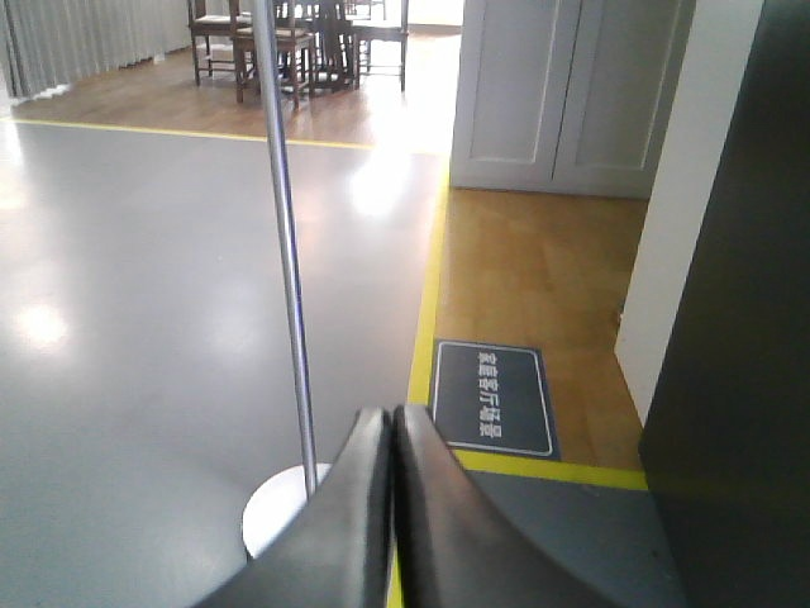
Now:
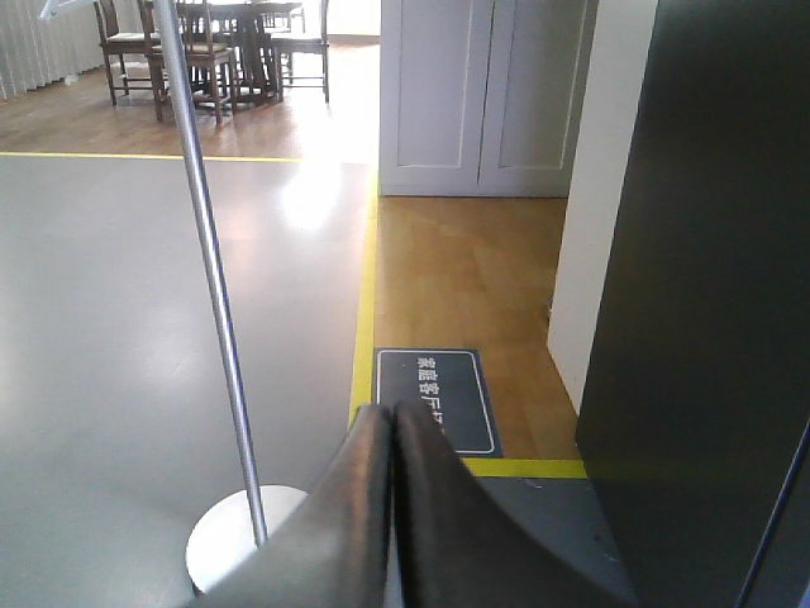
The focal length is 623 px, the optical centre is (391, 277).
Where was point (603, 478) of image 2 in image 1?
[667, 493]
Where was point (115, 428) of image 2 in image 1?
[183, 395]
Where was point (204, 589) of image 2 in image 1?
[255, 556]
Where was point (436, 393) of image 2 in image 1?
[495, 389]
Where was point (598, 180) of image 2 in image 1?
[683, 183]
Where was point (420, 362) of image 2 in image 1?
[481, 357]
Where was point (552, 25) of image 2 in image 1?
[643, 21]
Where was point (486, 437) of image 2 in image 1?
[545, 439]
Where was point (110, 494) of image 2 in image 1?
[175, 457]
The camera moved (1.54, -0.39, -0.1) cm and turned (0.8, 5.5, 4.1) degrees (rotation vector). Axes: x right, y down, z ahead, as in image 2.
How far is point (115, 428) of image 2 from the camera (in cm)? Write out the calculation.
Match in image 1: (183, 395)
Lens distortion: small
With the camera's turn undone = (183, 395) rotated by (-0.8, -5.5, -4.1) degrees = (123, 426)
Parallax in x = 123 − 115 = 8 px, too small to triangulate
Depth ≈ 154.6 cm
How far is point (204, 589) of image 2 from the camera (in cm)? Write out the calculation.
Match in image 1: (255, 556)
Lens distortion: small
With the camera's turn undone = (255, 556) rotated by (-0.8, -5.5, -4.1) degrees = (211, 585)
Parallax in x = 211 − 204 = 7 px, too small to triangulate
Depth ≈ 110.5 cm
